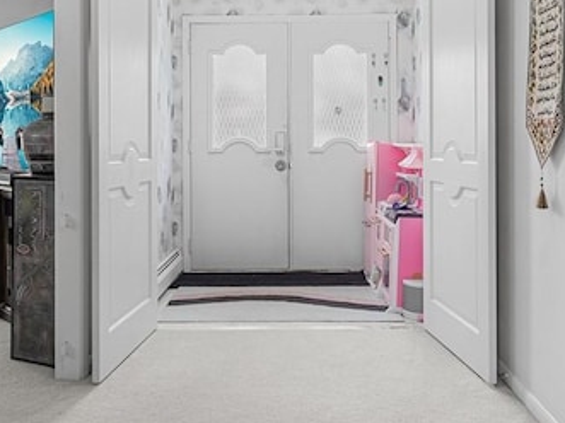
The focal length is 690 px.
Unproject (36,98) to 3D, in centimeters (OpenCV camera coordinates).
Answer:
(-189, -88, 542)

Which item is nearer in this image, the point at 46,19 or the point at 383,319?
the point at 383,319

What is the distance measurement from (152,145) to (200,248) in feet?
7.33

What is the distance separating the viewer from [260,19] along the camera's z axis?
591 cm

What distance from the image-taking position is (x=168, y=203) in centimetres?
583

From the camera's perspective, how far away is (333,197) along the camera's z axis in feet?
19.6

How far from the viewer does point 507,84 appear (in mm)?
3142

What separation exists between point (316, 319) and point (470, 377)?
133 centimetres

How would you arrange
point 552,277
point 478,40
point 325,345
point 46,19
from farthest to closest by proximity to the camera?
point 46,19
point 325,345
point 478,40
point 552,277

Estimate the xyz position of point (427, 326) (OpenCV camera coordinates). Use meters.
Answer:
(0.85, 0.67, 4.00)

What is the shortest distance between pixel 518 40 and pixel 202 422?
83.1 inches

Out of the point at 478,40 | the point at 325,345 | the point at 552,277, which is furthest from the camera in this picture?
the point at 325,345

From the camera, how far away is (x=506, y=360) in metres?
3.25

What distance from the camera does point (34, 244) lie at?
11.8 feet

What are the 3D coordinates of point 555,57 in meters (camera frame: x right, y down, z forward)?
(1.00, -0.56, 2.42)

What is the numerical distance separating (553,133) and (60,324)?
242 centimetres

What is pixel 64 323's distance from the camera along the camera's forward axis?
342 centimetres

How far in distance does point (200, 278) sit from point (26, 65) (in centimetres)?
220

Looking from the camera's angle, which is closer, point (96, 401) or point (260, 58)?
point (96, 401)

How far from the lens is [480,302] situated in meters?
3.24

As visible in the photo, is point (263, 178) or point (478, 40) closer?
point (478, 40)

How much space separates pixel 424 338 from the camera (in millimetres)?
3917

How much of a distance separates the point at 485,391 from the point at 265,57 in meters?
3.75
